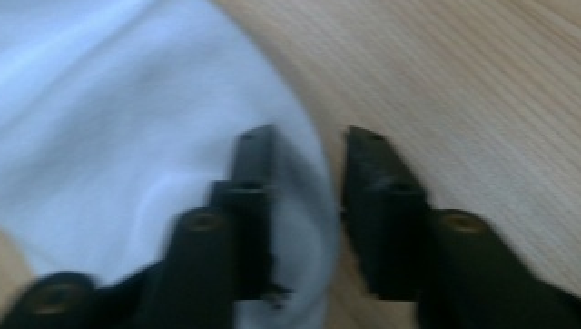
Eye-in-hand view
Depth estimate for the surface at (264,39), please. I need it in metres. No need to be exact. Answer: 0.13 metres, roughly.
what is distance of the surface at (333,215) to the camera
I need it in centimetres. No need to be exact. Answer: 10 centimetres.
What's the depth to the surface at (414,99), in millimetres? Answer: I'd estimate 126 millimetres.
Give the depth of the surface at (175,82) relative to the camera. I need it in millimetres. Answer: Its depth is about 100 millimetres.
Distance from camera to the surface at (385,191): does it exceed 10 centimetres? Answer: No.
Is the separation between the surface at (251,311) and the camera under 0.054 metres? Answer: No.
